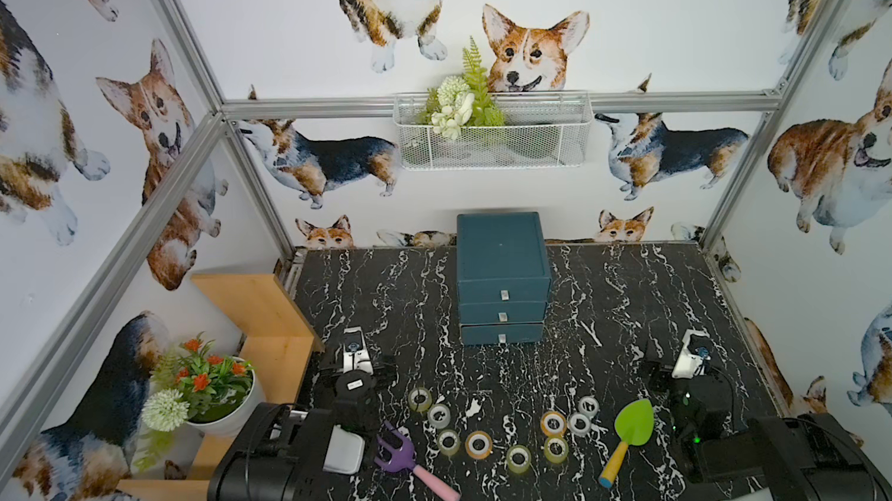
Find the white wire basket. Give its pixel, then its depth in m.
(540, 131), 0.862 m
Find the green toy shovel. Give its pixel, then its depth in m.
(635, 423), 0.916 m
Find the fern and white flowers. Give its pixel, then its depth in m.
(455, 103), 0.807 m
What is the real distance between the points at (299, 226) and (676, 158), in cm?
99.5
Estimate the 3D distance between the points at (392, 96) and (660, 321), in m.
0.799
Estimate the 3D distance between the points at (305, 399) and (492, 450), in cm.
41.3
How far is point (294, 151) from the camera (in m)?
1.037
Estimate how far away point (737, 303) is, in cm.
117.3
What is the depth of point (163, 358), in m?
0.751
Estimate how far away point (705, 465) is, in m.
0.667
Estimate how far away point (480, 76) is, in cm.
78.1
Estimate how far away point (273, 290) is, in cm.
80.9
